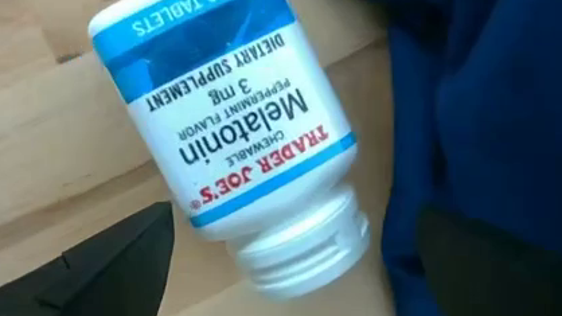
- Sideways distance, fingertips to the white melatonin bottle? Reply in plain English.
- 1.6 centimetres to the left, approximately.
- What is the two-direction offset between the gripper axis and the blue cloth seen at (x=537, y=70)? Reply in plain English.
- Go 4.9 centimetres to the right and 3.8 centimetres up.
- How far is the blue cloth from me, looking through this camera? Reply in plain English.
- The camera is 9.2 centimetres from the blue cloth.
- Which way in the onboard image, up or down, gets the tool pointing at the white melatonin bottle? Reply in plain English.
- Camera frame says up.
